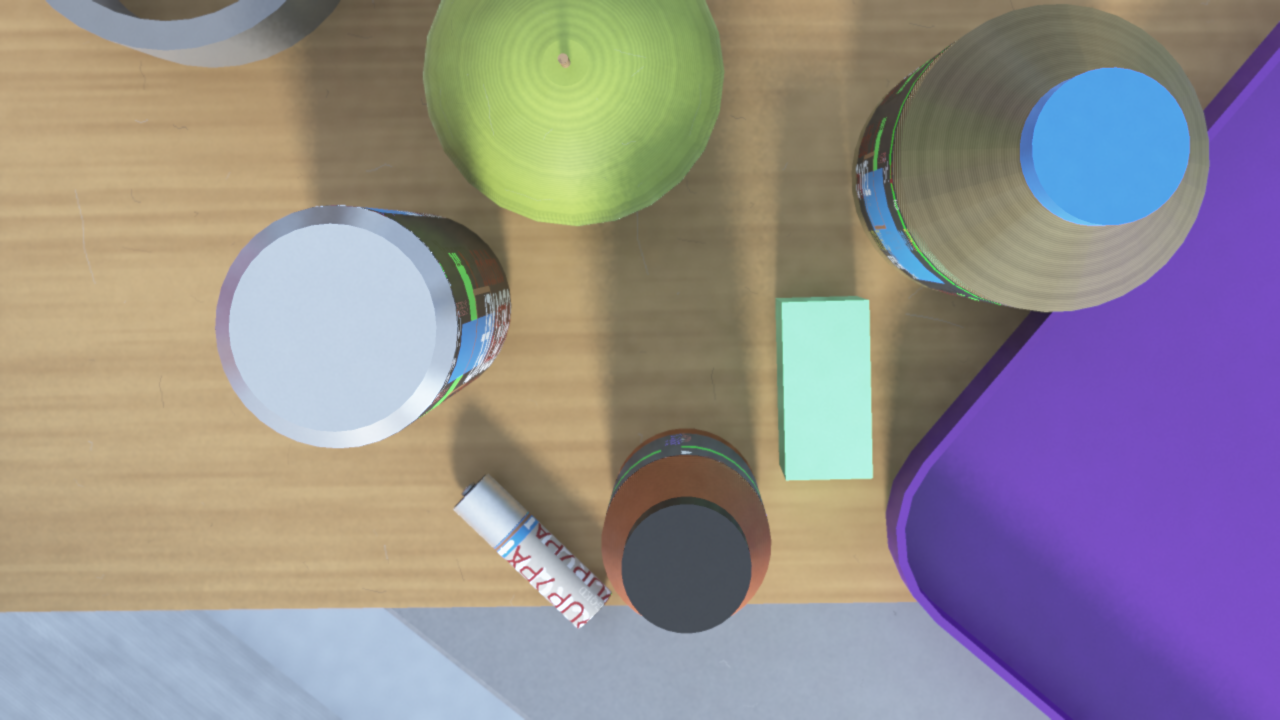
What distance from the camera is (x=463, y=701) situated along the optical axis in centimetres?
134.1

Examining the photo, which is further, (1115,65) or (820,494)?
(820,494)

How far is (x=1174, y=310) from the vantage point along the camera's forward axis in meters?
0.521

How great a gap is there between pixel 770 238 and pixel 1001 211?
0.150 m

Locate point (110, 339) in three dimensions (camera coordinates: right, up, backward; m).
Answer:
(-0.154, 0.006, -0.532)

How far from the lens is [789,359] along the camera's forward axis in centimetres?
49.2

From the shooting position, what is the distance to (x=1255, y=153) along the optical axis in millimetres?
518

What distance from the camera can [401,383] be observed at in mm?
396

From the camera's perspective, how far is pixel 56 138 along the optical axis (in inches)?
20.82

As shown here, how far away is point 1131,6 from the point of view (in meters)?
0.519

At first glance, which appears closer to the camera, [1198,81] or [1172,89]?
[1172,89]

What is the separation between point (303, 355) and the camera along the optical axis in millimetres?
396

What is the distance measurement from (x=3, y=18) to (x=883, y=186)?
0.262m

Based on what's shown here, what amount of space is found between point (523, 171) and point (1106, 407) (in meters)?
0.184

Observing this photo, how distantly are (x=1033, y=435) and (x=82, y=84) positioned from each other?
0.954 ft

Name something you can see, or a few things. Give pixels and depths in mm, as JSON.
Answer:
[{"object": "can", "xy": [358, 321], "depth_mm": 396}, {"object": "battery", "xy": [532, 550], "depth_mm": 519}]

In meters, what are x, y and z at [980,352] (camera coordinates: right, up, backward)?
(0.098, 0.002, -0.527)
